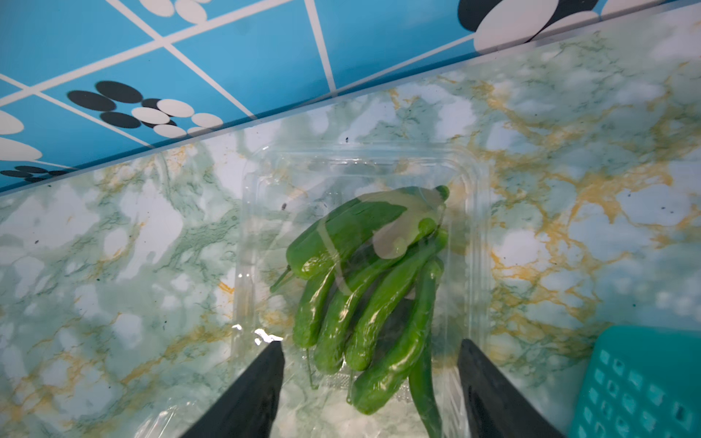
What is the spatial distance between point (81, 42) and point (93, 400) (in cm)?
26.4

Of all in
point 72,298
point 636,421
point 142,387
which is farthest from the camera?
point 72,298

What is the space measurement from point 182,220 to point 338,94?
0.17 m

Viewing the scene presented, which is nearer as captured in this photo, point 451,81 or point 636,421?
point 636,421

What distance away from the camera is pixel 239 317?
0.640 ft

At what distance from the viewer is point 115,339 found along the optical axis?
214 mm

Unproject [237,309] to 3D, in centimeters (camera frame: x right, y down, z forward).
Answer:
(-10.0, 7.1, 19.6)

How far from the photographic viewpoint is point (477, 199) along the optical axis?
0.17 metres

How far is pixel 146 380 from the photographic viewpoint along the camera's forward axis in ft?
0.67

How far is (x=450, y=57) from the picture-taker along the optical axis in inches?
7.91

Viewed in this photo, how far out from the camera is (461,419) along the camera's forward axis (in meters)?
0.16

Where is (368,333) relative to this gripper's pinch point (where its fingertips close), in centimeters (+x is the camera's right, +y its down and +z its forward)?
(0.3, 1.4, 4.7)

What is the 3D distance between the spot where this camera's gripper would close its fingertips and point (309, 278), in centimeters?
6.4

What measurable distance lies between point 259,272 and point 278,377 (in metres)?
0.12

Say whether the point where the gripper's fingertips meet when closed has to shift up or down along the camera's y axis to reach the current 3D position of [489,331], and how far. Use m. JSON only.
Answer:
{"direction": "down", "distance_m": 0.022}

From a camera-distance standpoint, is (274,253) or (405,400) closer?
(405,400)

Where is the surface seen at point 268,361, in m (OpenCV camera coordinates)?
(-0.032, 0.046, 0.083)

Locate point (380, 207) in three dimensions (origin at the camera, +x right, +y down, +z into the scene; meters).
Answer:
(0.011, -0.004, 0.149)

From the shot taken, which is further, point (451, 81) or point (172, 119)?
point (172, 119)

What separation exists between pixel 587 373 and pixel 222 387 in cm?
25.1

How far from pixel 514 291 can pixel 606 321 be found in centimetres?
5.4

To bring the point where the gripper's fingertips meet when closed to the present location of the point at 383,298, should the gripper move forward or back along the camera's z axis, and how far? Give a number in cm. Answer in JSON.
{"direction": "forward", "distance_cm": 4.7}

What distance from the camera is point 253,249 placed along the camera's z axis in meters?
0.20

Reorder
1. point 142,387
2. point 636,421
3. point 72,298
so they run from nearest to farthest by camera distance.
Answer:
point 636,421
point 142,387
point 72,298

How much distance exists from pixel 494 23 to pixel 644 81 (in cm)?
10.4

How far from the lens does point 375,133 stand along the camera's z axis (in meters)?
0.19

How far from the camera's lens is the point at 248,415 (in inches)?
2.74
